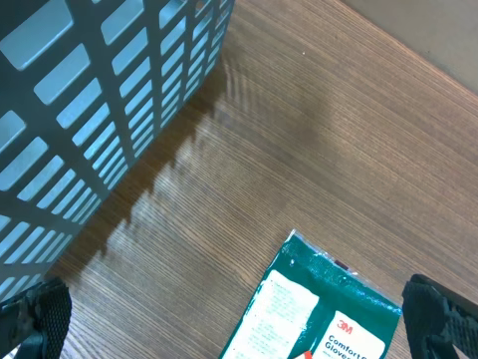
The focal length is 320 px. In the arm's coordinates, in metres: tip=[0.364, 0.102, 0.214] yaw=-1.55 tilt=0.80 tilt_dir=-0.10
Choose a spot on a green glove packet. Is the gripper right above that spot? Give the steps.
Green glove packet: at (316, 315)
Where the gripper would land: (206, 292)
Offset right in the picture ~ 0.103 m
Offset up in the picture ~ -0.019 m
Picture right, in the arm's axes = (cos(yaw), sin(yaw)) = (cos(-1.55), sin(-1.55)) = (0.021, -1.000)
Picture up, in the arm's axes = (-sin(yaw), cos(yaw)) = (1.000, 0.021)
Move = offset right * picture right + offset up * picture up = 0.103 * (0.021, -1.000) + (-0.019) * (1.000, 0.021) = (-0.017, -0.103) m
New position = tip + move = (0.364, 0.102) + (-0.017, -0.103) = (0.347, -0.001) m
Length of the move = sqrt((-0.017)**2 + (-0.103)**2) = 0.104 m
Lined up (within 0.02 m)? 0.104 >= 0.02, so no
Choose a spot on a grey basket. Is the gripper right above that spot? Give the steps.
Grey basket: at (60, 79)
Where the gripper would land: (206, 292)
Offset right in the picture ~ -0.069 m
Offset up in the picture ~ 0.080 m
Picture right, in the arm's axes = (cos(yaw), sin(yaw)) = (cos(-1.55), sin(-1.55)) = (0.021, -1.000)
Picture up, in the arm's axes = (-sin(yaw), cos(yaw)) = (1.000, 0.021)
Move = offset right * picture right + offset up * picture up = -0.069 * (0.021, -1.000) + 0.080 * (1.000, 0.021) = (0.079, 0.071) m
New position = tip + move = (0.364, 0.102) + (0.079, 0.071) = (0.443, 0.173) m
Length of the move = sqrt(0.079**2 + 0.071**2) = 0.106 m
Lined up (within 0.02 m)? 0.106 >= 0.02, so no
